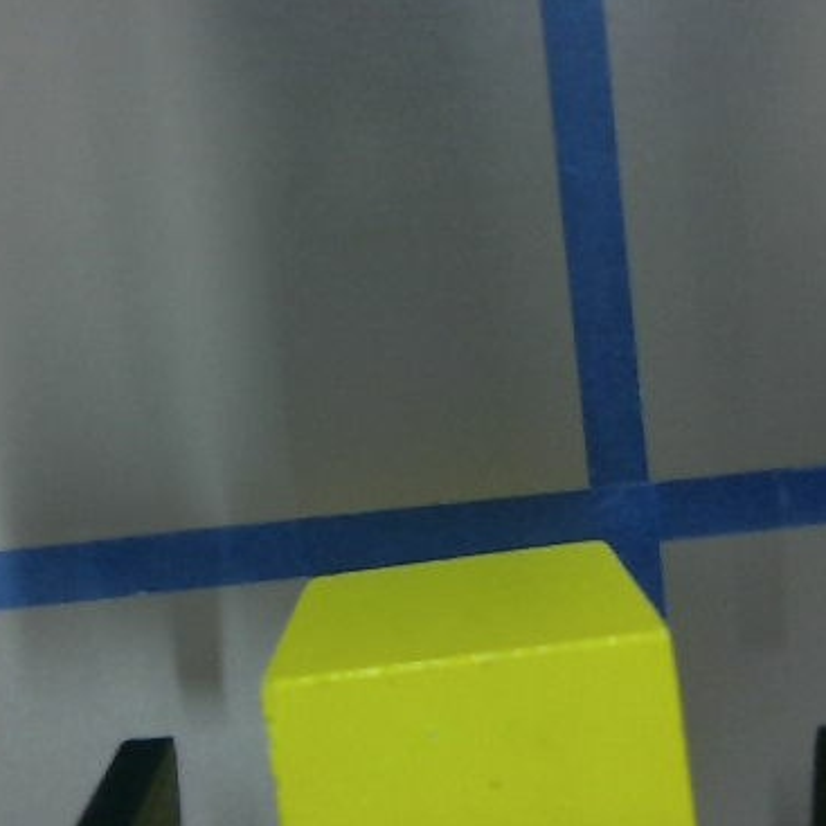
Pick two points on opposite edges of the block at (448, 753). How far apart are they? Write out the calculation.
Real span ≈ 4.9 cm
Edge pixels: (273, 775), (682, 724)
Apparent span = √((682 − 273)² + (775 − 724)²) = 412 px
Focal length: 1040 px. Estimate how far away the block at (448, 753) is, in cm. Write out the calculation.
Depth = focal length × real span / apparent span = 1040 × 4.9 / 412 = 12.4 cm
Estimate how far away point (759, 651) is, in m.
0.17
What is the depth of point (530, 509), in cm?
17.2
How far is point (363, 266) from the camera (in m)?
0.17
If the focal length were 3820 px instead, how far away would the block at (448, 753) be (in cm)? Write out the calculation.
Depth = focal length × real span / apparent span = 3820 × 4.9 / 412 = 45.4 cm
